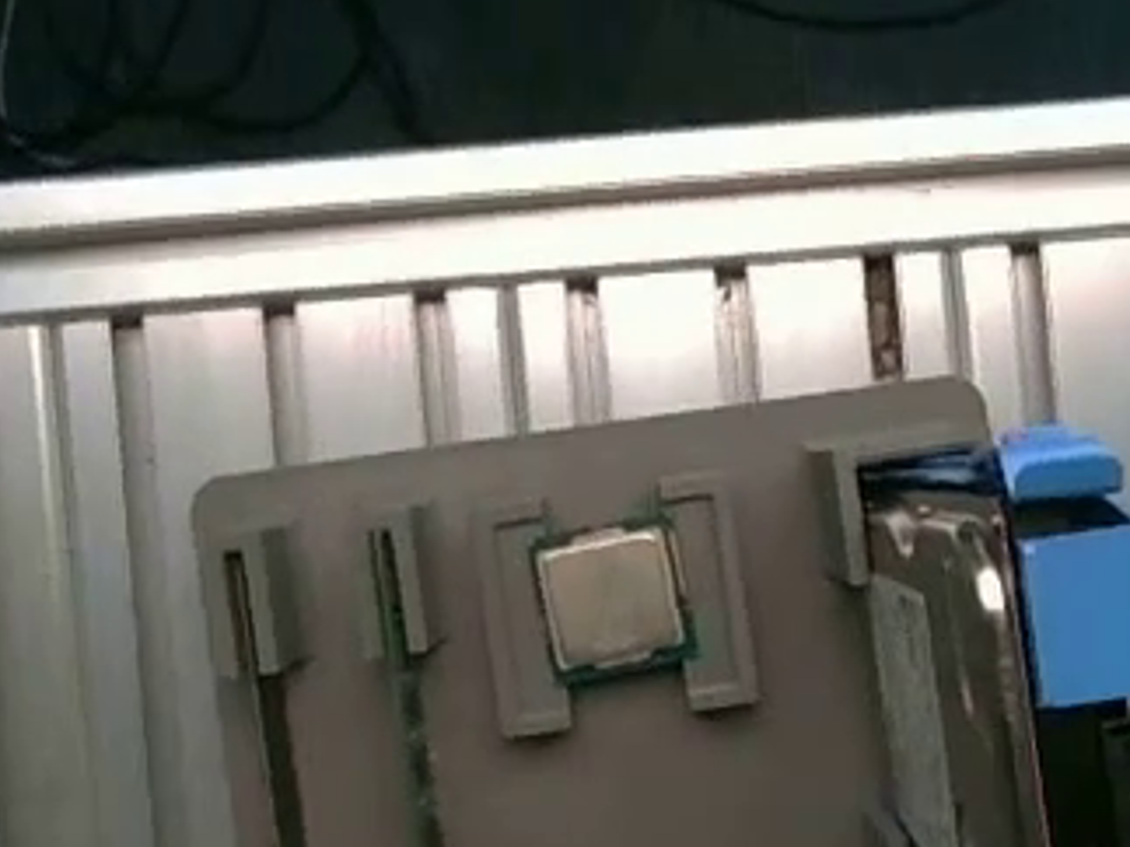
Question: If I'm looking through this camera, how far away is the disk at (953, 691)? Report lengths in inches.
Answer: 9.8 inches

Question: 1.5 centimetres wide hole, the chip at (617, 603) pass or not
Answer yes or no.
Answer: no

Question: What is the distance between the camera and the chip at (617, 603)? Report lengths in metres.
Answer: 0.349 metres

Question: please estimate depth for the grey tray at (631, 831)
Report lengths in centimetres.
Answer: 36.0 centimetres

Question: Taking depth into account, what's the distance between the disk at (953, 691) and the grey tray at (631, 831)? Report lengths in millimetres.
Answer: 140 millimetres

